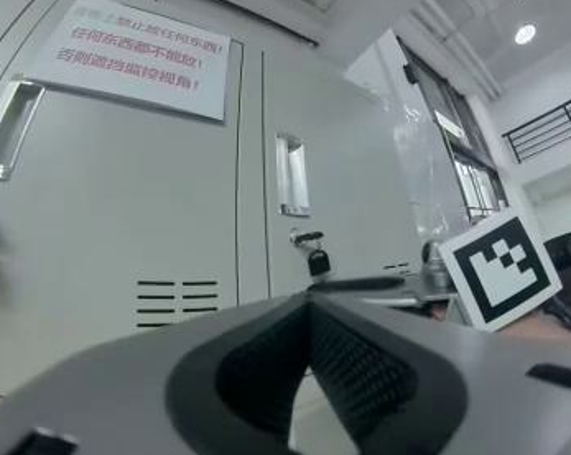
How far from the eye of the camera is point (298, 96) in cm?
32.7

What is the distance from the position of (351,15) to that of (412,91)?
1.085 meters

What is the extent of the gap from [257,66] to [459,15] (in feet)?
15.452

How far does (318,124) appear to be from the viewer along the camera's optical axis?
0.333m

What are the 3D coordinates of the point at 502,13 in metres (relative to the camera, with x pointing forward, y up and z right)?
(2.247, 3.371, 3.607)

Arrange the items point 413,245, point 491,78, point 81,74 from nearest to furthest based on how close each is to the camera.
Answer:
1. point 81,74
2. point 413,245
3. point 491,78

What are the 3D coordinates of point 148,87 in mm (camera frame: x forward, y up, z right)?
(214, 138, -145)

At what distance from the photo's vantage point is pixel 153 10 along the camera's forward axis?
22.9cm

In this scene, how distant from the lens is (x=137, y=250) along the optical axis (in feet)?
0.627

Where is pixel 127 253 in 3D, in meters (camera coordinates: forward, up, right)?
(0.187, -0.025, -0.127)

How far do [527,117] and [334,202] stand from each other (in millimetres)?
6085

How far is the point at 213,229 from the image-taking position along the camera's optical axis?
22.8cm

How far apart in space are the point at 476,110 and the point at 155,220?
581.1 cm

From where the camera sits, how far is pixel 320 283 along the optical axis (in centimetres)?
25.4

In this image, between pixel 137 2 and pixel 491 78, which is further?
pixel 491 78

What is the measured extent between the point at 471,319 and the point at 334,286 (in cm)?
12.5

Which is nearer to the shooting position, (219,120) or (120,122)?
(120,122)

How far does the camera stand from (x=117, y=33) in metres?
0.201

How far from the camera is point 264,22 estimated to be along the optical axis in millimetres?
967

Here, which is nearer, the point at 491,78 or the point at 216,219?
the point at 216,219

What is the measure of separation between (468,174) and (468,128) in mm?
1570

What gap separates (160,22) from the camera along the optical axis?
0.232 metres

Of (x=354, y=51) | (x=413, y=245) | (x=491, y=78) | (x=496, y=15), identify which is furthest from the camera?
(x=491, y=78)
